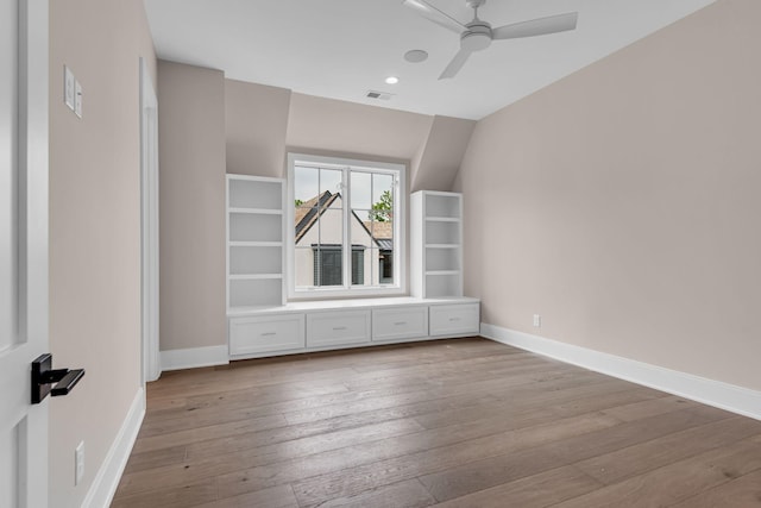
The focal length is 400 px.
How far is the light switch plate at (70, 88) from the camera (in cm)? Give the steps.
Edge pixels: (69, 68), (69, 108)
Real size ≈ 13.6 cm
Size in pixels = 108 − 68 = 40 px
Distance = focal length × real size ÷ size in pixels = 400 × 13.6 ÷ 40 = 136.0 cm
